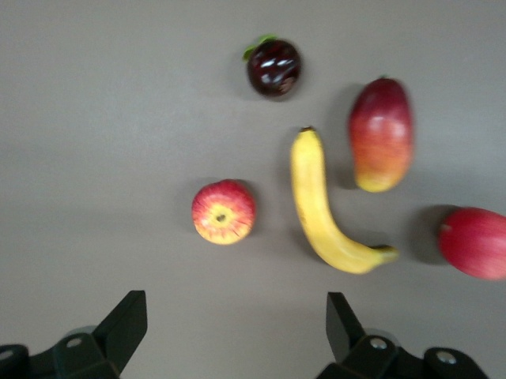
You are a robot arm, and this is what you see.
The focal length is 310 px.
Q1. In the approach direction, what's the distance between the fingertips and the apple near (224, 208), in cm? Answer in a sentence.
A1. The forward distance from the fingertips along the gripper's axis to the apple near (224, 208) is 16.6 cm.

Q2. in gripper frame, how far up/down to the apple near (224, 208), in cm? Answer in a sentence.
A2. For the arm to point straight at the apple near (224, 208), its up/down shift in the end effector's frame is 3.1 cm up.

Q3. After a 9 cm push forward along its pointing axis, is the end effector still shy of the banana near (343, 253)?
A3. yep

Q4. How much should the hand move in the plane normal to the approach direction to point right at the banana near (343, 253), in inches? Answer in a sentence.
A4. The alignment correction needed for the banana near (343, 253) in gripper coordinates is 4.4 in to the right and 1.0 in down.

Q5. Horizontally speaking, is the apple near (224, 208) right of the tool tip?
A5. nope

